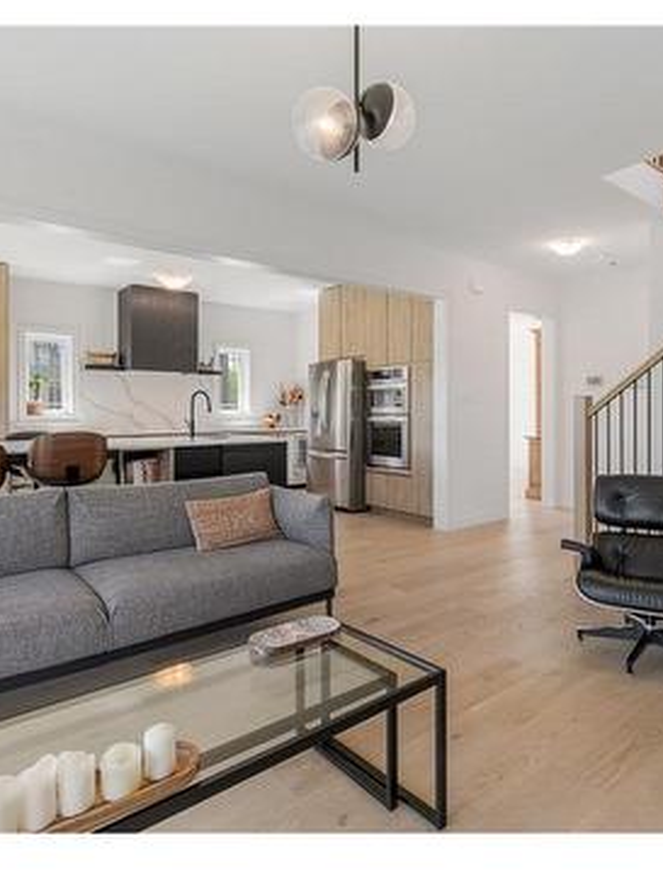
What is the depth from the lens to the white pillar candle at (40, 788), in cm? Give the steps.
Edges: (37, 760), (38, 831)
Physical size across the line of sight: about 14.0 cm
Size in the image = sqrt((38 - 37)^2 + (831 - 760)^2) = 71 px
Focal length: about 570 px
Distance from the camera = focal length * physical size / size in the image = 570 * 14.0 / 71 = 112.4 cm
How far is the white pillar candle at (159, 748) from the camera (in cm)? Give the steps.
Edges: (159, 722), (159, 780)
Physical size across the line of sight: about 12.7 cm
Size in the image = 780 - 722 = 58 px
Distance from the camera = focal length * physical size / size in the image = 570 * 12.7 / 58 = 124.8 cm
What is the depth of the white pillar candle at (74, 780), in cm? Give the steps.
Edges: (73, 750), (75, 816)
Physical size across the line of sight: about 13.2 cm
Size in the image = sqrt((75 - 73)^2 + (816 - 750)^2) = 66 px
Distance from the camera = focal length * physical size / size in the image = 570 * 13.2 / 66 = 114.0 cm
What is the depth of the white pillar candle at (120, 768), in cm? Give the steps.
Edges: (120, 742), (120, 800)
Physical size across the line of sight: about 12.2 cm
Size in the image = 800 - 742 = 58 px
Distance from the camera = focal length * physical size / size in the image = 570 * 12.2 / 58 = 119.9 cm
